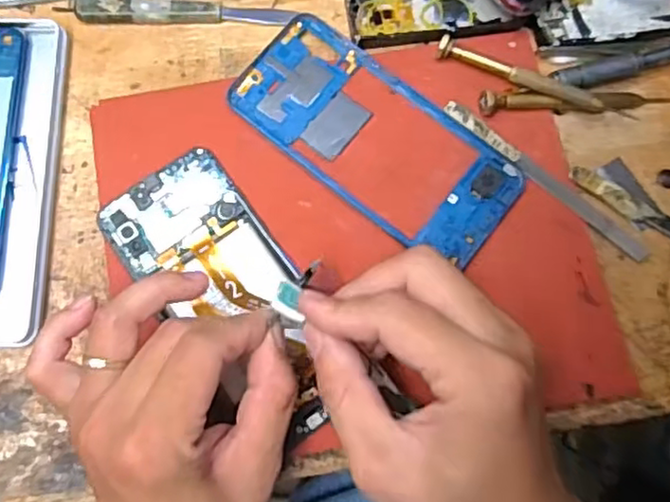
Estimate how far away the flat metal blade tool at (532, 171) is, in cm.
35.7
